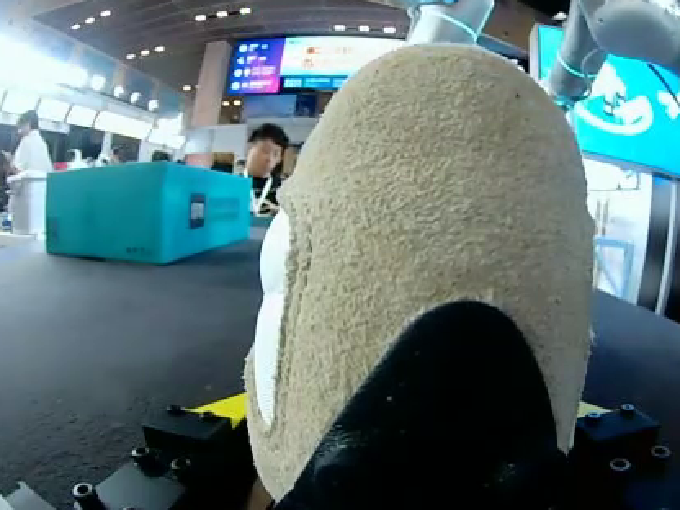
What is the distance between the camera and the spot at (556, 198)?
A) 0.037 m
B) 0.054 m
B)
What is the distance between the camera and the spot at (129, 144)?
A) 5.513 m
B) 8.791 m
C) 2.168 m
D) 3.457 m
A)
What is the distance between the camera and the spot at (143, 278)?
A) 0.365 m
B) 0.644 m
A)
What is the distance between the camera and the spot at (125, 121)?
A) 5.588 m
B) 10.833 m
A)
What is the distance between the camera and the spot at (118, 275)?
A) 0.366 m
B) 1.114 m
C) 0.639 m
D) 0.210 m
A)
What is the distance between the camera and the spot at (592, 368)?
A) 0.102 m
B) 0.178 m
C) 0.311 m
B)
